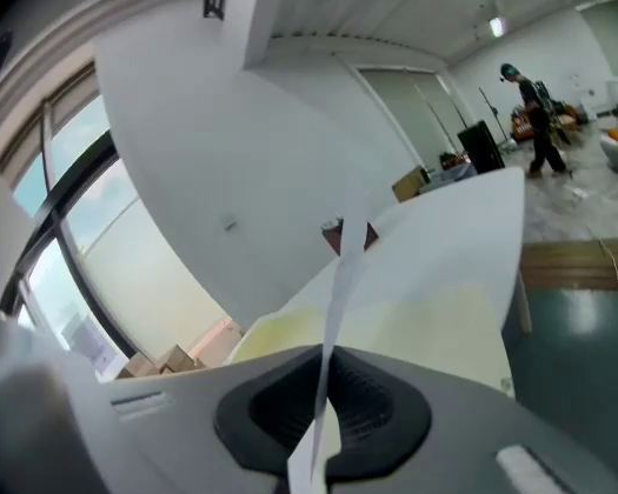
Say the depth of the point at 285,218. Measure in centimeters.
121.6 centimeters
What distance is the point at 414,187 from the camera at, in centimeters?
160.1 centimeters
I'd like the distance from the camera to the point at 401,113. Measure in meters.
1.987 meters
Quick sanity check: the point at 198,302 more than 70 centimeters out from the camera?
yes
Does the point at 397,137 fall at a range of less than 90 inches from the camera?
yes
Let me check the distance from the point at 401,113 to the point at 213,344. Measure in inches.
137.2 inches
